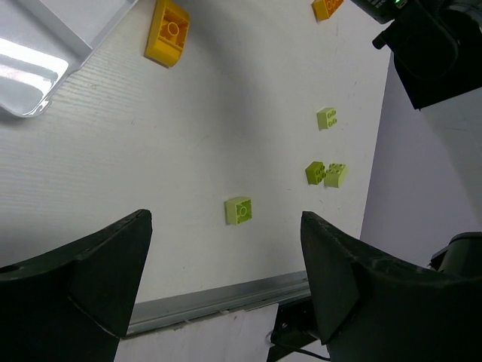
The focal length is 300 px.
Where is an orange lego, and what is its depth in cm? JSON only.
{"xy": [169, 26], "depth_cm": 30.7}
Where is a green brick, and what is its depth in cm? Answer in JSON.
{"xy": [238, 207], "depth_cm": 41.2}
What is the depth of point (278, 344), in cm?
54.5
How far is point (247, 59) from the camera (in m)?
0.409
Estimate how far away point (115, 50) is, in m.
0.287
